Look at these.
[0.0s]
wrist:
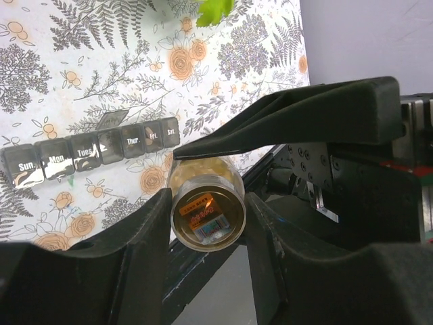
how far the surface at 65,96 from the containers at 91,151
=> 6.4 cm
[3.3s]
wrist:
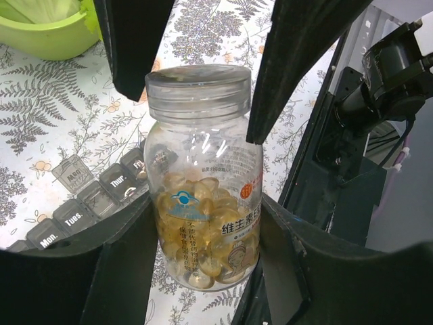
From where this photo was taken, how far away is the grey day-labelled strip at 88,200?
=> 29.0 cm
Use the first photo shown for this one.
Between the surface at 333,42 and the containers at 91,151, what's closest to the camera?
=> the containers at 91,151
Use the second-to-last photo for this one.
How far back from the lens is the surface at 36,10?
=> 25.4 cm
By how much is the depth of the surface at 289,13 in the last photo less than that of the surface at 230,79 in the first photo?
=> 39.0 cm
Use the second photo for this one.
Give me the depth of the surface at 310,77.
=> 43.1 cm
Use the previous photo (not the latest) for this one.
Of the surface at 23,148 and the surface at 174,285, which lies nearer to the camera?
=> the surface at 23,148
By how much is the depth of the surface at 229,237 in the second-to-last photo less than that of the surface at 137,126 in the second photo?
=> 19.5 cm
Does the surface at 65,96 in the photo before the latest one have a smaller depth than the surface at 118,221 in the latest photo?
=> no
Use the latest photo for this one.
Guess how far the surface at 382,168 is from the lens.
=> 39.8 cm
